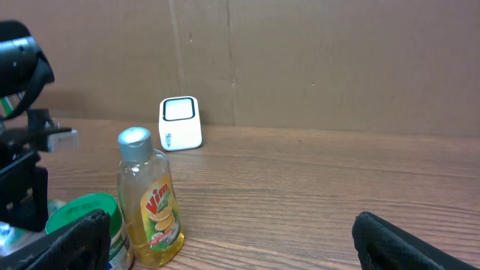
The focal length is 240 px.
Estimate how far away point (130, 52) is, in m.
0.646
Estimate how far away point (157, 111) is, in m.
0.706
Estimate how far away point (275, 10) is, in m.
0.520
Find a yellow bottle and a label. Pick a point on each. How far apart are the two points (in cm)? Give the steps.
Yellow bottle: pixel (148, 205), depth ≈ 25.0 cm
Label: pixel (160, 217), depth ≈ 26.4 cm
Offset across the image ≈ 1.9 cm
Depth offset = 26.4 - 25.0 = 1.4 cm
Distance = √(offset across the image² + depth offset²) = √(1.9² + 1.4²) = 2.4 cm
